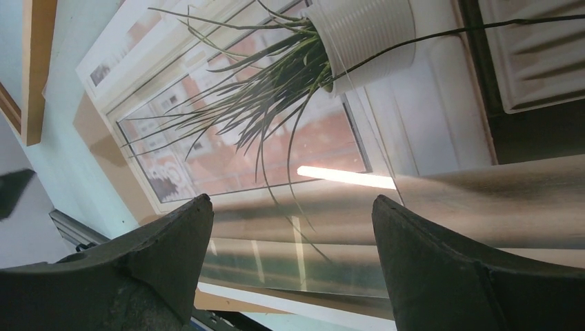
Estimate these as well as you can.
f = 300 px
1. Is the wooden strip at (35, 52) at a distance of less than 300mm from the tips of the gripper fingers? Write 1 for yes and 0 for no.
0
